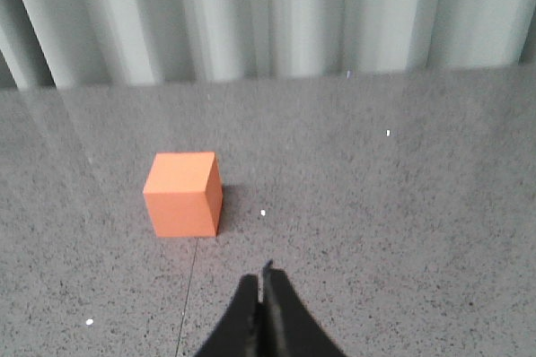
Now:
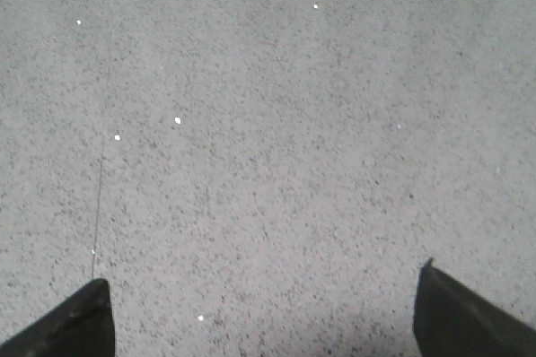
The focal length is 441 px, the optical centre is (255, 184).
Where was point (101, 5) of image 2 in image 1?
[210, 118]
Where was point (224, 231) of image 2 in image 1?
hidden
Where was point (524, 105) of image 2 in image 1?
out of view
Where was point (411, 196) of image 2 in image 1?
[471, 304]
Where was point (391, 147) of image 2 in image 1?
[453, 257]
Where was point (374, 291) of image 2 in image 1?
out of view
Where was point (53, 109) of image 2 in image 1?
hidden
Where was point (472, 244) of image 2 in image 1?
[529, 356]
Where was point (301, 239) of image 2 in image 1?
[364, 329]
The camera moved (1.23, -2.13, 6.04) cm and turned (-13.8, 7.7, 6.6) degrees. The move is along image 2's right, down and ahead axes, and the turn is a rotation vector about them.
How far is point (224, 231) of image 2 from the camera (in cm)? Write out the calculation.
Match in image 1: hidden, so can't triangulate
Estimated depth ≈ 32.4 cm
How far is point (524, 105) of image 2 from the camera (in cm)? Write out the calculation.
Match in image 1: out of view, so can't triangulate
Estimated depth ≈ 38.0 cm
